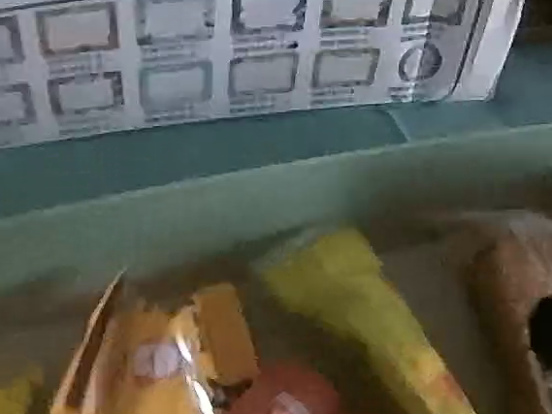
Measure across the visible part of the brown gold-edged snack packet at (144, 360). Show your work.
Actual size ≈ 6.2 cm
Edges: (74, 355), (257, 370)
Size in pixels = √((257 − 74)² + (370 − 355)²) = 184 px
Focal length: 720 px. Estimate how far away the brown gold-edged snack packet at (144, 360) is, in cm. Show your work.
Distance = focal length × actual size ÷ size in pixels = 720 × 6.2 ÷ 184 = 24.3 cm
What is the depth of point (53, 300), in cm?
25.9
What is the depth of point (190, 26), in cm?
29.9
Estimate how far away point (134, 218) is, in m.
0.243
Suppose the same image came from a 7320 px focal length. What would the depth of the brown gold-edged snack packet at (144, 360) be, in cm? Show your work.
Distance = focal length × actual size ÷ size in pixels = 7320 × 6.2 ÷ 184 = 246.7 cm
